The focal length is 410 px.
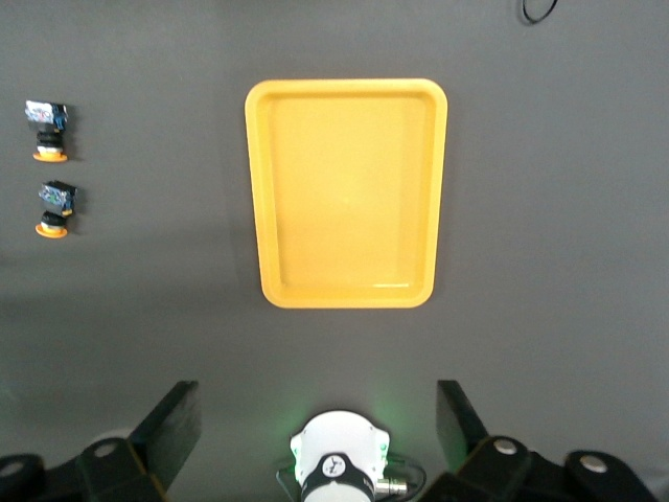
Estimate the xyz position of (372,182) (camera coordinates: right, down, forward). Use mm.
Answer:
(51, -102, 591)

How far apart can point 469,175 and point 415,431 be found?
1.621 ft

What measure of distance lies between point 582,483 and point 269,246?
547 mm

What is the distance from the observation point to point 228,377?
731 mm

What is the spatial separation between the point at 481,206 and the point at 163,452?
0.567 meters

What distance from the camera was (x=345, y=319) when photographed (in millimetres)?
682

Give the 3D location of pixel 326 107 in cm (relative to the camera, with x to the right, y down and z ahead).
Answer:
(-1.5, -19.9, 55.3)

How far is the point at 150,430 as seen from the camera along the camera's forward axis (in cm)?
11.6

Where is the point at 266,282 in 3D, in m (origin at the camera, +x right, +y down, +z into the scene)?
(-0.111, 0.047, 0.630)

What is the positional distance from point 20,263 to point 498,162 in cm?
76.5

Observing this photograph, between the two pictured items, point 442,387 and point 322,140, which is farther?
point 322,140

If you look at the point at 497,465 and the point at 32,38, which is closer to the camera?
the point at 497,465

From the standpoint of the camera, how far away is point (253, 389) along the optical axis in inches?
29.19

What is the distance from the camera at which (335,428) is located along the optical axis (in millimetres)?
724

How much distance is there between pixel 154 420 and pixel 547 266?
0.648 metres

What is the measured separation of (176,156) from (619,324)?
30.01 inches

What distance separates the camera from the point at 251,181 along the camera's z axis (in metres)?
0.595

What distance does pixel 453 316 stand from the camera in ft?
2.217

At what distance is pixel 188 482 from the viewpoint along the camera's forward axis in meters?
0.838

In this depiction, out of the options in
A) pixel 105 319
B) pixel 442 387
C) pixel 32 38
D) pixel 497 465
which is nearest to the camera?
pixel 497 465

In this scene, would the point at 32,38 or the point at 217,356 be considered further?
the point at 217,356

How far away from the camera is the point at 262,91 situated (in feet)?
1.702

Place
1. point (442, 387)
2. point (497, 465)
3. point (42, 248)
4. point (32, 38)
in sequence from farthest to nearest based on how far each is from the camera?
1. point (42, 248)
2. point (32, 38)
3. point (442, 387)
4. point (497, 465)
